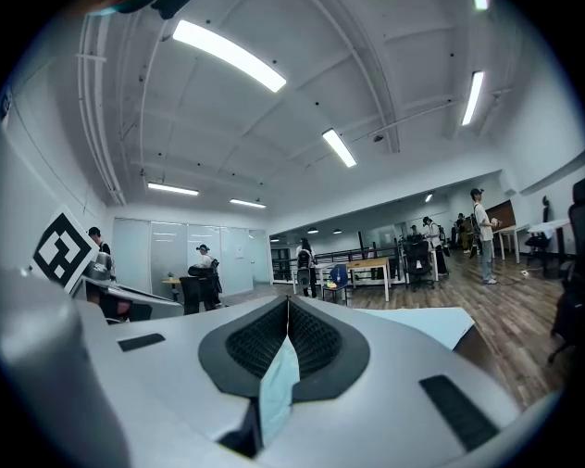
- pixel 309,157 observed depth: 3443mm
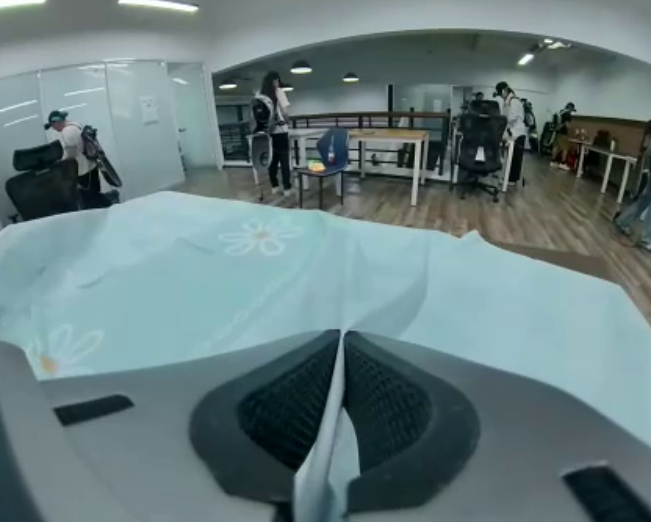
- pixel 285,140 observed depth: 2502mm
